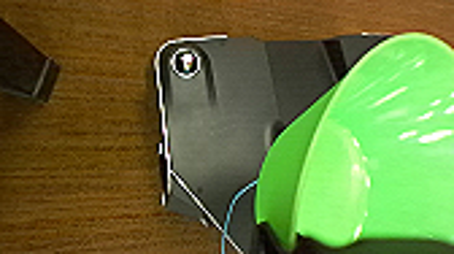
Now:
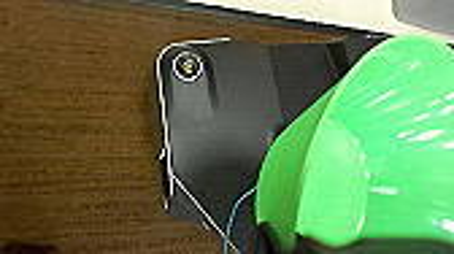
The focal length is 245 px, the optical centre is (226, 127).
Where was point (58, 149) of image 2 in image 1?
[59, 201]
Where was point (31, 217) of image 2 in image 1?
out of view
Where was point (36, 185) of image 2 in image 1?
[37, 238]
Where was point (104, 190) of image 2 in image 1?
[106, 240]
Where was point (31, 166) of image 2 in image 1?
[31, 219]
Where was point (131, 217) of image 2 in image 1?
out of view
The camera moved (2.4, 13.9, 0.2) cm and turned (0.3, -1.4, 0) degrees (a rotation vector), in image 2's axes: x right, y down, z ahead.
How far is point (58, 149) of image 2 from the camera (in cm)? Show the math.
Same point in image 1: (59, 201)
Lens distortion: small
Corrected for the turn = (59, 201) rotated by (-0.3, 1.4, 0) degrees = (67, 201)
Shift in y = 201 − 149 = 52 px
Pixels from centre = 201 − 127 = 74 px
Depth = (focal length × move down − pixels from centre × move ahead) / shift = (245 × 13.9 − 74 × 0.2) / 52 = (3405.5 − 14.8) / 52 = 3390.7 / 52 = 65.2 cm
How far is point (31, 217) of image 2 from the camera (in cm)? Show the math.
Same point in image 1: out of view, so can't triangulate
Depth ≈ 62.2 cm
